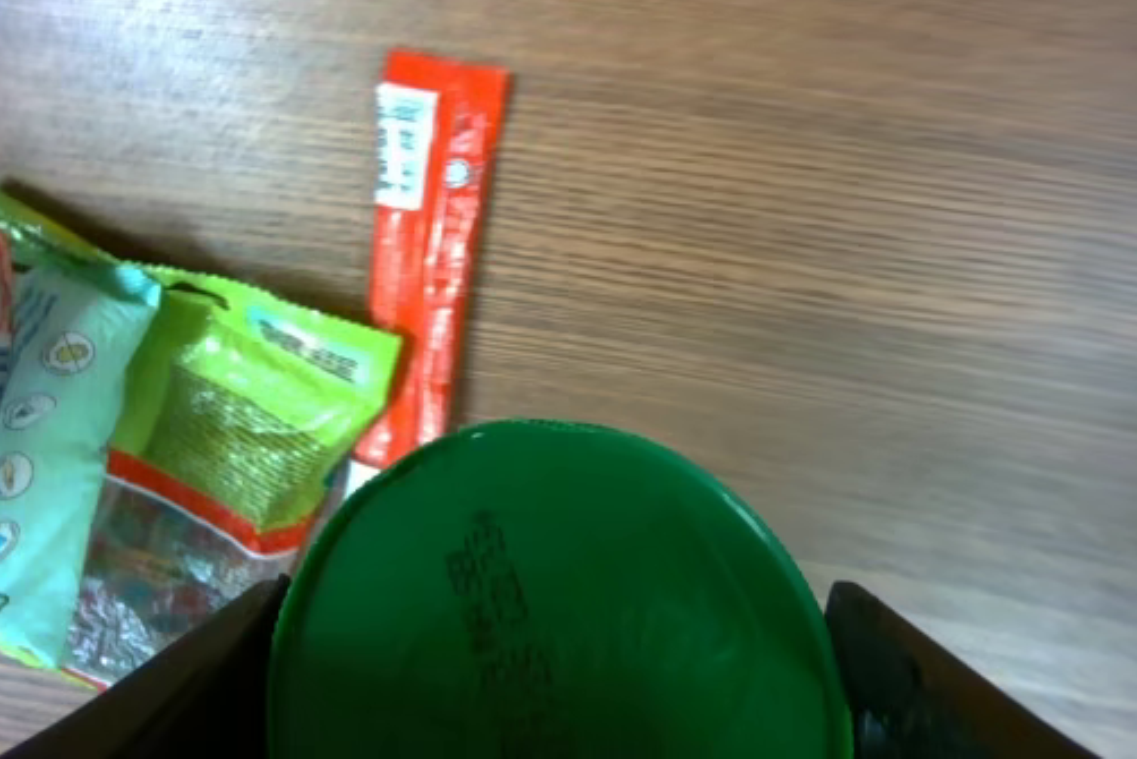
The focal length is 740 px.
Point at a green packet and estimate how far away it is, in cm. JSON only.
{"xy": [259, 377], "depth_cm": 22.5}
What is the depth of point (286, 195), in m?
0.223
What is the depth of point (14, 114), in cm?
22.1
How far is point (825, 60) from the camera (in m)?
0.203
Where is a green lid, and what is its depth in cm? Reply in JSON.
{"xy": [551, 603], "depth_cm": 7.6}
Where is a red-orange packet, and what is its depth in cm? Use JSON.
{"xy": [440, 94], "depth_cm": 20.6}
